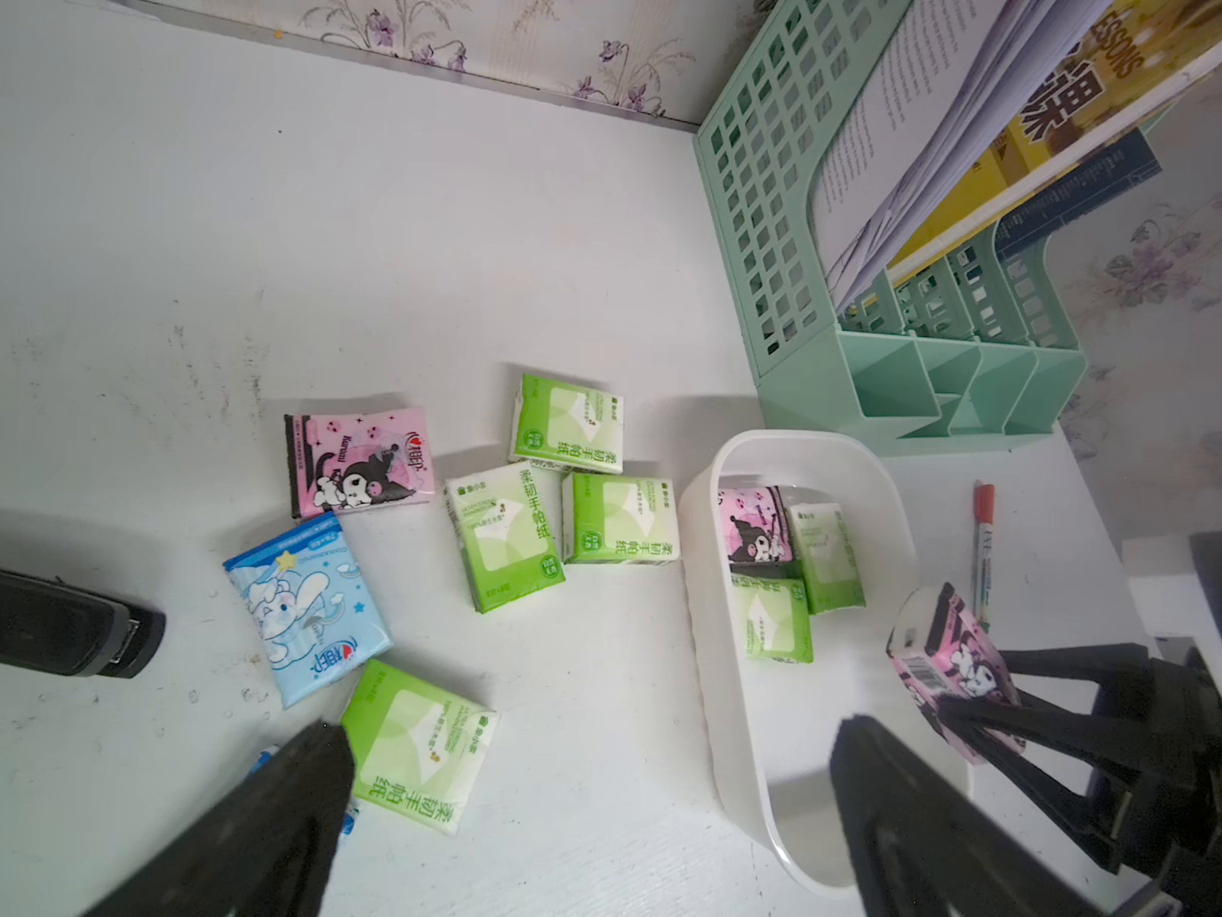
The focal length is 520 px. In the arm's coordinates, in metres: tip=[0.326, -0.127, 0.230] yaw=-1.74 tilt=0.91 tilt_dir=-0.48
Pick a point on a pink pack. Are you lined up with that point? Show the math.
Pink pack: pixel (357, 460)
Going straight down, the gripper lands at: (455, 696)
Error right in the picture ≈ -0.064 m
Error up in the picture ≈ 0.113 m
Picture right, in the arm's axes = (cos(yaw), sin(yaw)) = (cos(-1.74), sin(-1.74)) = (-0.168, -0.986)
Picture up, in the arm's axes = (-sin(yaw), cos(yaw)) = (0.986, -0.168)
Move = error right × picture right + error up × picture up = -0.064 × (-0.168, -0.986) + 0.113 × (0.986, -0.168) = (0.122, 0.044) m
Target = tip + move = (0.326, -0.127) + (0.122, 0.044) = (0.448, -0.083) m
Distance to move = √(0.122² + 0.044²) = 0.130 m
Lined up (within 0.02 m)? 0.130 ≥ 0.02, so no
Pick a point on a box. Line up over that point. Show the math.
Box: pixel (622, 526)
Going straight down, the gripper lands at: (455, 696)
Error right in the picture ≈ 0.094 m
Error up in the picture ≈ 0.091 m
Picture right, in the arm's axes = (cos(yaw), sin(yaw)) = (cos(-1.74), sin(-1.74)) = (-0.168, -0.986)
Picture up, in the arm's axes = (-sin(yaw), cos(yaw)) = (0.986, -0.168)
Move = error right × picture right + error up × picture up = 0.094 × (-0.168, -0.986) + 0.091 × (0.986, -0.168) = (0.074, -0.108) m
Target = tip + move = (0.326, -0.127) + (0.074, -0.108) = (0.400, -0.235) m
Distance to move = √(0.074² + (-0.108)²) = 0.131 m
Lined up before moving (within 0.02 m)? 0.131 ≥ 0.02, so no
